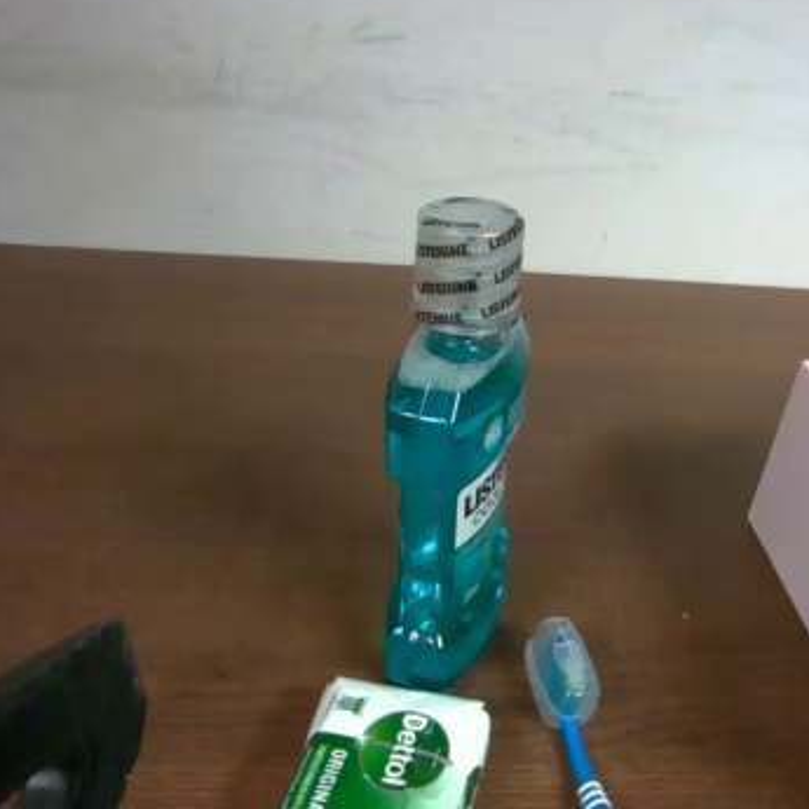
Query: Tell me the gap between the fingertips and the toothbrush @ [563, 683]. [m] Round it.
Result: 0.19 metres
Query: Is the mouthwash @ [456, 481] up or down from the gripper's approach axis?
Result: down
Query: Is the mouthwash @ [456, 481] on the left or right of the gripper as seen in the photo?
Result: left
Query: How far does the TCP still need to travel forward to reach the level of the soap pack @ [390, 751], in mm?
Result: 85 millimetres
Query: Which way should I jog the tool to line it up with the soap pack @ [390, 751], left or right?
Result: left
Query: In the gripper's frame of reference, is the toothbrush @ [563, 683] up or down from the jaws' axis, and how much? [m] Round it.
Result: down: 0.14 metres
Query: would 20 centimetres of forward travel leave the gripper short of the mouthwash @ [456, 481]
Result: no
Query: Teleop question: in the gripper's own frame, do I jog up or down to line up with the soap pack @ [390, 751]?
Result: down
